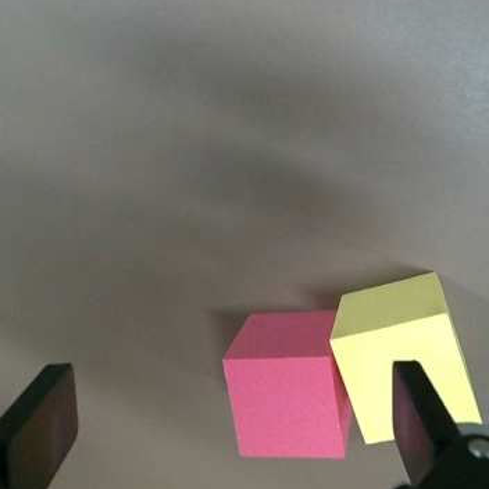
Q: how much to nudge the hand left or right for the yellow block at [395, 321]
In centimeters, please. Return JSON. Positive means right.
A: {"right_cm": 7.5}
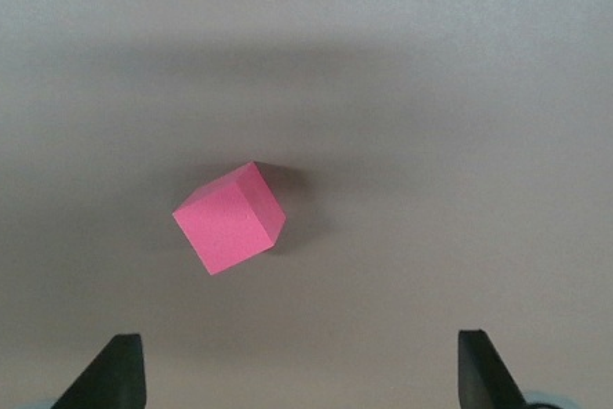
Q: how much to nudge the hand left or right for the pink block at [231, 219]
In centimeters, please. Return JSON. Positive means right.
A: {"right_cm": -6.9}
